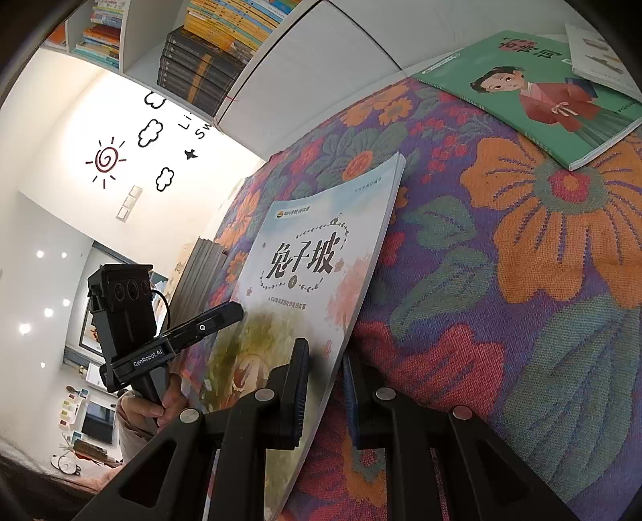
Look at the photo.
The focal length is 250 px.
In three-dimensional space, how far apart are point column 271, row 303 and point column 428, row 344, in metres?
=> 0.129 m.
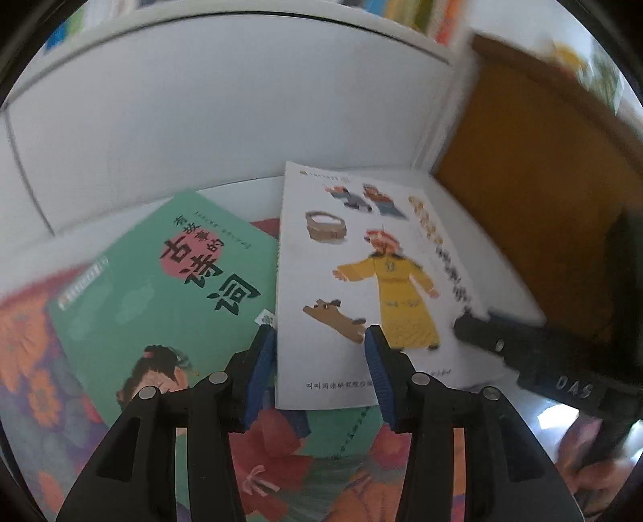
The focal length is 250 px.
In three-dimensional space, how far apart are point column 378, row 233 and point column 521, row 224, in metres?
=> 0.194 m.
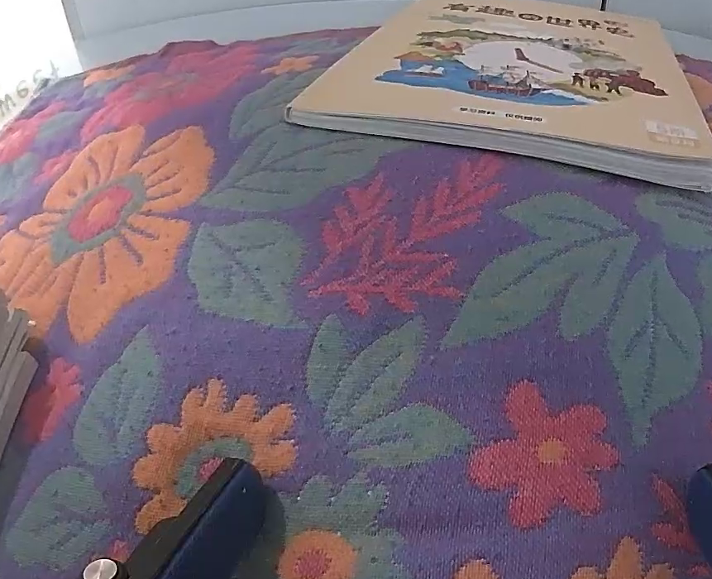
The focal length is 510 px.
In three-dimensional space, how far apart are point column 275, row 522 and the flowered cloth near column 477, row 364, in metres?
=> 0.064 m.
